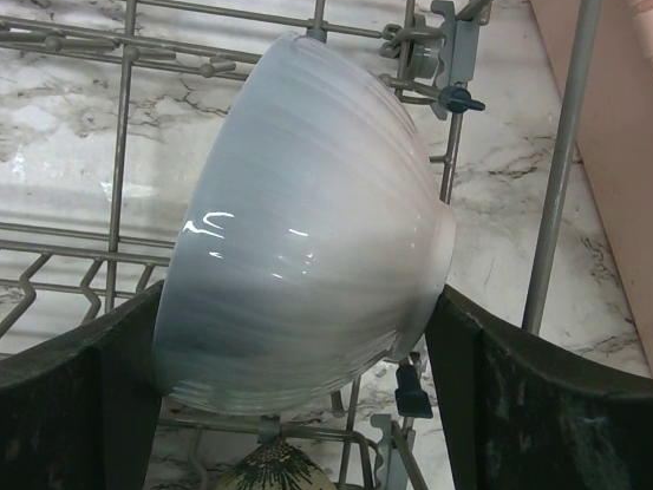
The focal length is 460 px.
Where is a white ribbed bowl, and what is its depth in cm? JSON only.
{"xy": [308, 269], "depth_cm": 10.6}
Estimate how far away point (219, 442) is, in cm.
28.6
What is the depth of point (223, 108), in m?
0.26
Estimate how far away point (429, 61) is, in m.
0.23
